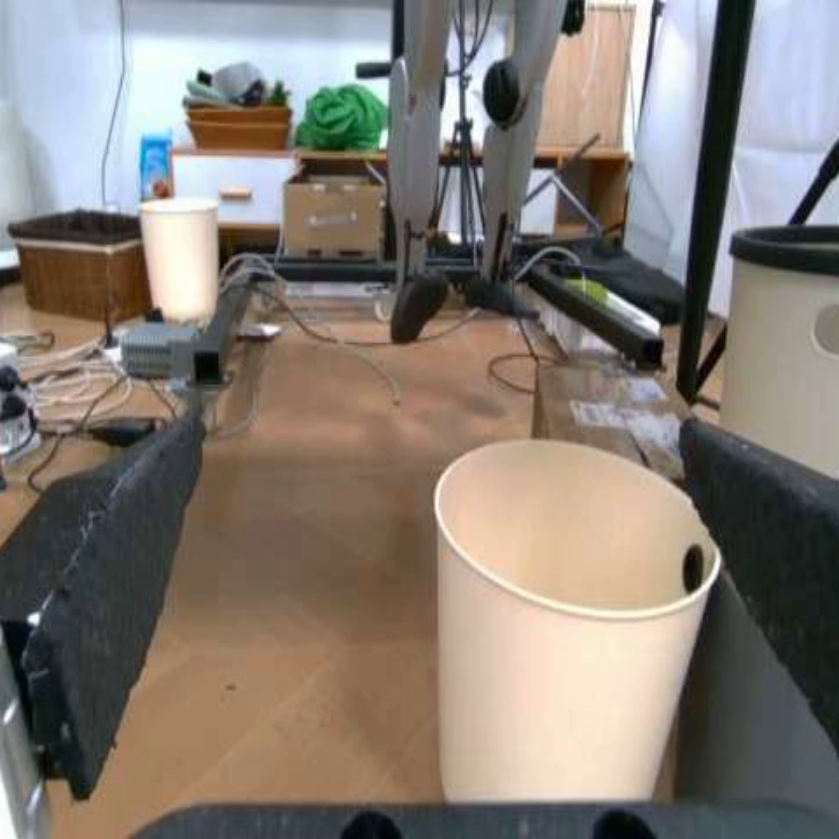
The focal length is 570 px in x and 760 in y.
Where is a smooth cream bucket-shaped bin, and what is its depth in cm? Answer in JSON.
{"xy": [568, 612], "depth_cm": 37.7}
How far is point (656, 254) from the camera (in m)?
2.186
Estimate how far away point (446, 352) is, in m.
1.683
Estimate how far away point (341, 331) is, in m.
1.820
